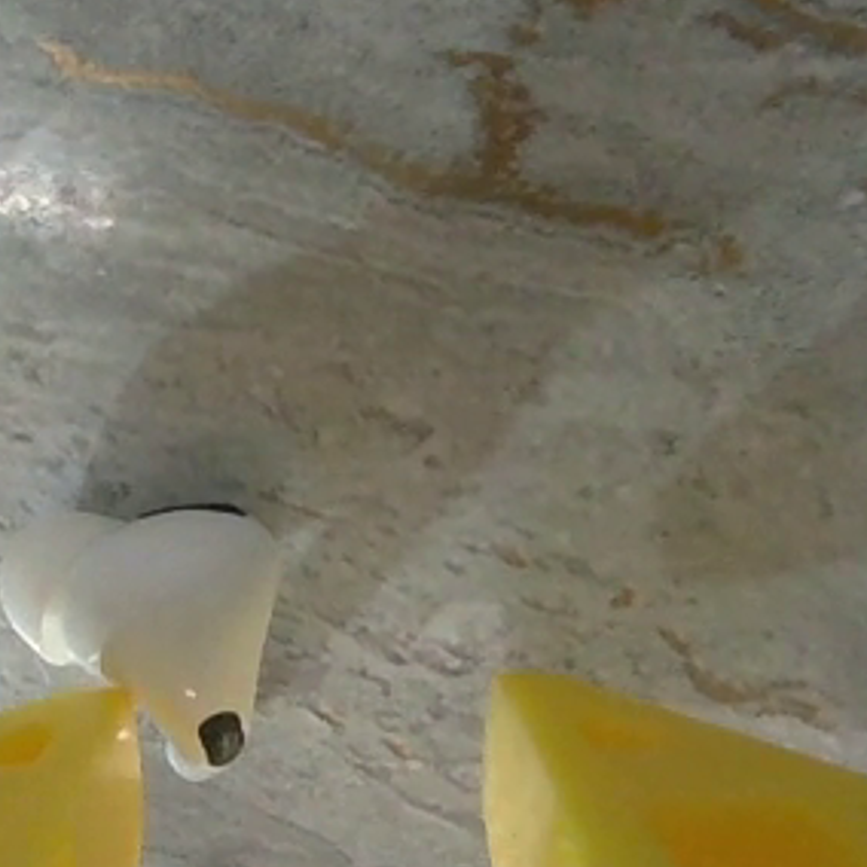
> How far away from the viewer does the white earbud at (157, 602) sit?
9 cm.
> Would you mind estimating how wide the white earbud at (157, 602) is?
2 cm.
